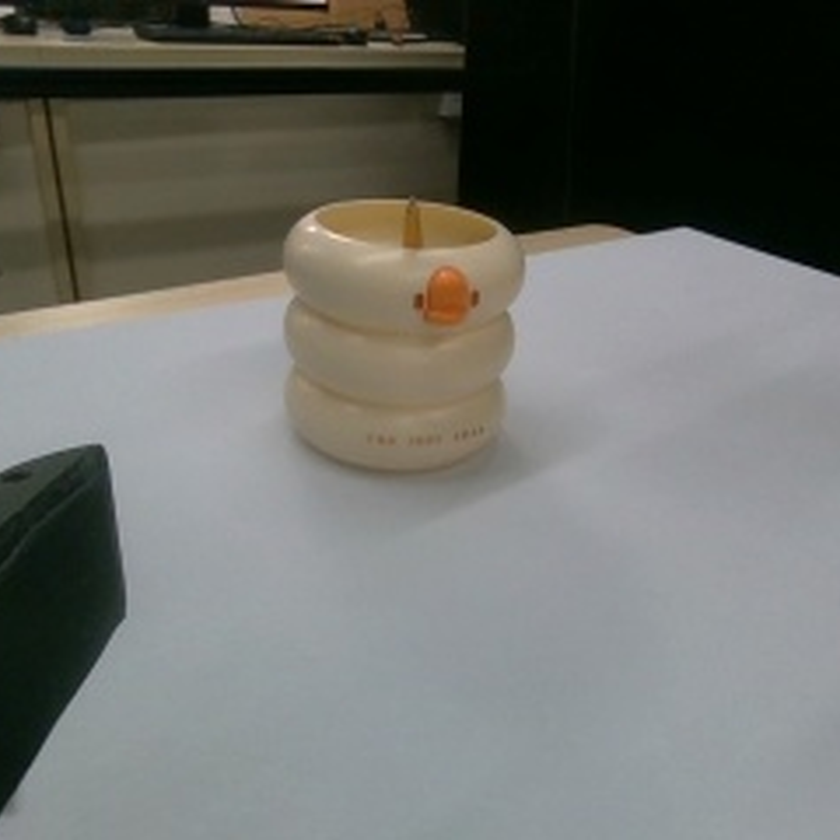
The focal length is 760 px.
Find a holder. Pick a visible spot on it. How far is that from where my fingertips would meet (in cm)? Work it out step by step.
Where the fingertips would meet: pixel (476, 470), depth: about 11.4 cm
Holder: pixel (404, 334), depth: about 29.7 cm
Ahead = object depth - fingertip depth = 29.7 - 11.4 = 18.3 cm
Right of the fingertips: about -1.2 cm
Down from the fingertips: about -4.1 cm
Straight-line distance = sqrt(ahead^2 + right^2 + down^2) = sqrt(18.3^2 + (-1.2)^2 + (-4.1)^2) = 18.8 cm
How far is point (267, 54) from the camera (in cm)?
118.4
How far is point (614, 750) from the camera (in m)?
0.215
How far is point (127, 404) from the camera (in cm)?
37.1
